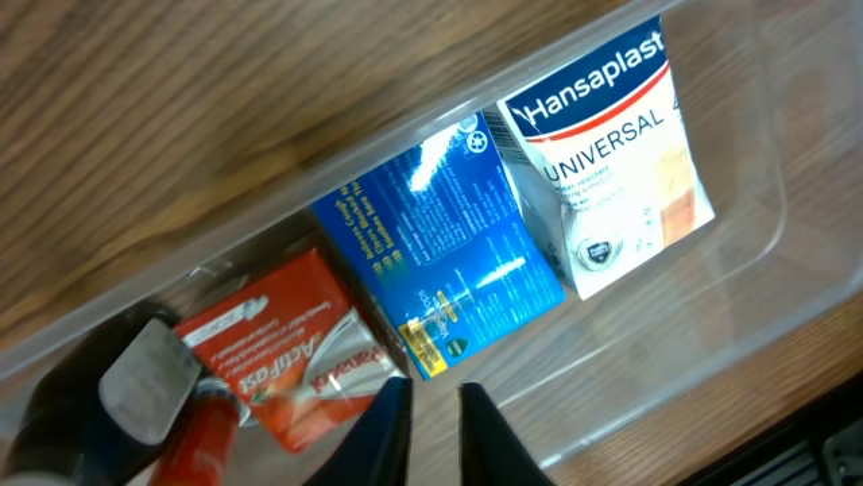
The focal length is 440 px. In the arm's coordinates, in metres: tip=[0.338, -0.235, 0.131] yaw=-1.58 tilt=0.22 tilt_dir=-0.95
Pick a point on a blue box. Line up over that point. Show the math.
Blue box: pixel (424, 224)
Going straight down, the gripper lands at: (388, 247)
Gap right in the picture ≈ 0.015 m
Gap up in the picture ≈ 0.009 m
Picture right, in the arm's axes = (cos(yaw), sin(yaw)) = (cos(-1.58), sin(-1.58)) = (-0.009, -1.000)
Picture up, in the arm's axes = (-sin(yaw), cos(yaw)) = (1.000, -0.009)
Move = gap right * picture right + gap up * picture up = 0.015 * (-0.009, -1.000) + 0.009 * (1.000, -0.009) = (0.009, -0.015) m
New position = tip + move = (0.338, -0.235) + (0.009, -0.015) = (0.347, -0.250) m
Length of the move = sqrt(0.009^2 + (-0.015)^2) = 0.017 m
Lined up before moving (within 0.02 m)? 0.017 < 0.02, so yes
